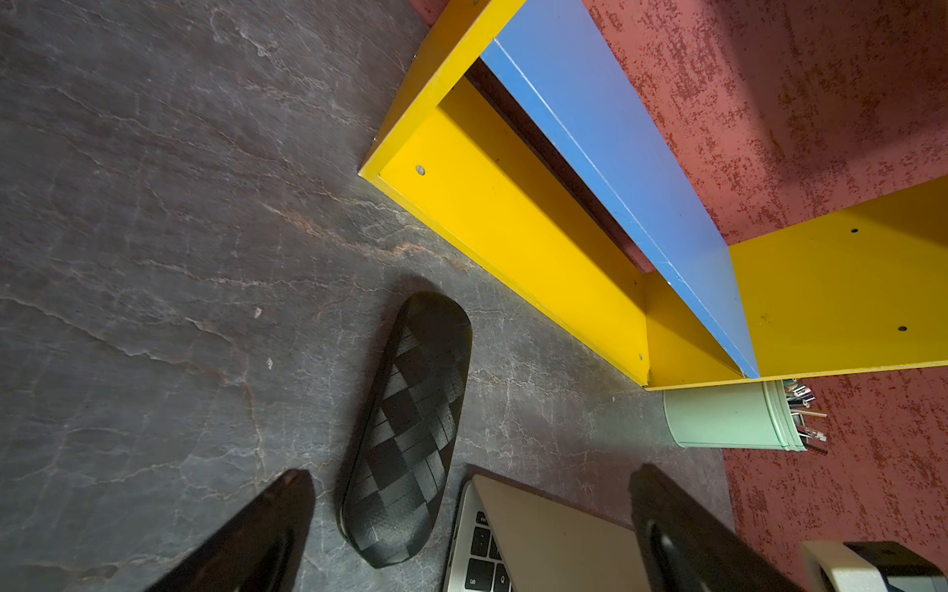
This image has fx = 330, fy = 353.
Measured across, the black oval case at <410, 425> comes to 0.058 m.
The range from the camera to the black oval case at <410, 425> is 0.202 m.
